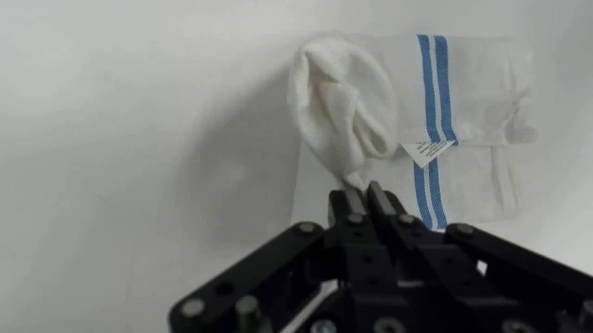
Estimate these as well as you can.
(1) How far would I have to move to get from the surface at column 214, row 90 to the surface at column 102, row 274 in a straight line?
Solution: 16.5 centimetres
(2) I want to know how far the surface at column 268, row 274 is from the surface at column 17, row 52.
Solution: 26.3 centimetres
(3) How far back from the lens is the surface at column 556, row 152?
Solution: 34.2 centimetres
(4) Estimate depth: the surface at column 17, row 52.
Solution: 24.1 centimetres
